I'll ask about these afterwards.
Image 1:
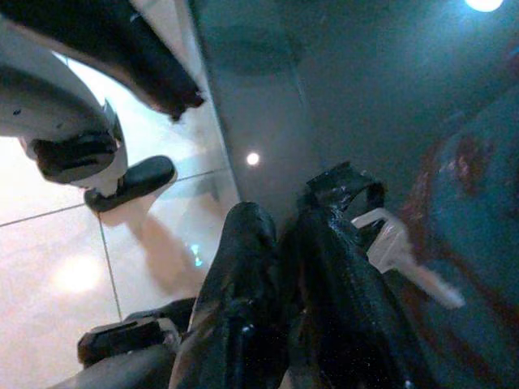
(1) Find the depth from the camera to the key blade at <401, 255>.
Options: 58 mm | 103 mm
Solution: 103 mm
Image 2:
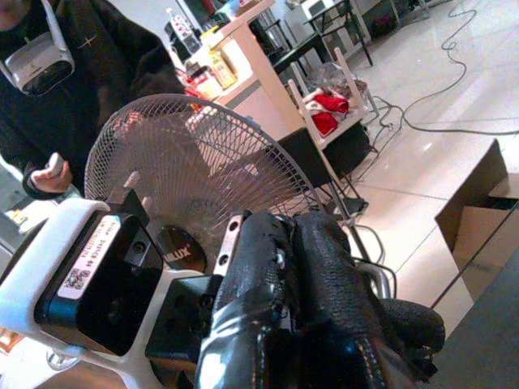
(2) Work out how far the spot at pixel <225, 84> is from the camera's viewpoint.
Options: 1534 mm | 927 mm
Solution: 1534 mm
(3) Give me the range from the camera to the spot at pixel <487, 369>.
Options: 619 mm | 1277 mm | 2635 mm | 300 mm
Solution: 300 mm
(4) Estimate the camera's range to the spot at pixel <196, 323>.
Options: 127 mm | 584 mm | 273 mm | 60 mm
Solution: 127 mm
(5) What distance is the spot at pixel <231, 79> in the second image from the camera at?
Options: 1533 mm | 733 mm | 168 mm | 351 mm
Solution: 1533 mm
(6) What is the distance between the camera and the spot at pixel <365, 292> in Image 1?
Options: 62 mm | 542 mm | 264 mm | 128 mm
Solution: 62 mm
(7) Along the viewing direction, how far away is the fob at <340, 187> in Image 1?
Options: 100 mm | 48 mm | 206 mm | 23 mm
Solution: 100 mm
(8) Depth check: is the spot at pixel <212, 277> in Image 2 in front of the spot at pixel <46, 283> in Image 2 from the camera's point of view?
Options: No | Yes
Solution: No
